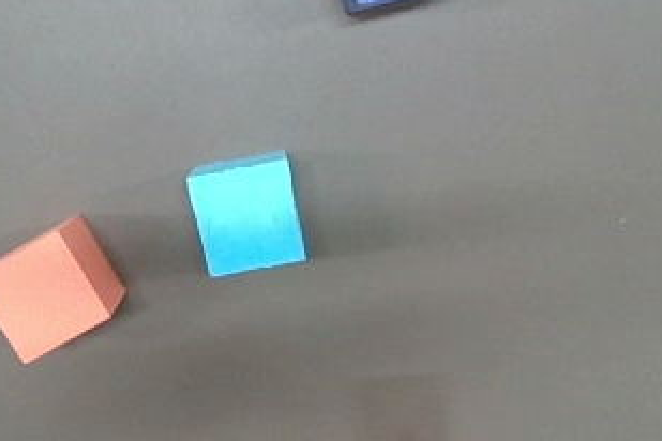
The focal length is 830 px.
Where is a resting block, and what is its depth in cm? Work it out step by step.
Location: (52, 290)
Endpoints: (23, 244), (77, 334)
Size in the image = √((77 - 23)² + (334 - 244)²) = 105 px
True size ≈ 6.1 cm
Depth = focal length · true size / size in the image = 830 · 6.1 / 105 = 48.2 cm
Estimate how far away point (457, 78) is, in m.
0.535
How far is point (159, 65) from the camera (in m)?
0.526
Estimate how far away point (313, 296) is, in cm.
55.3
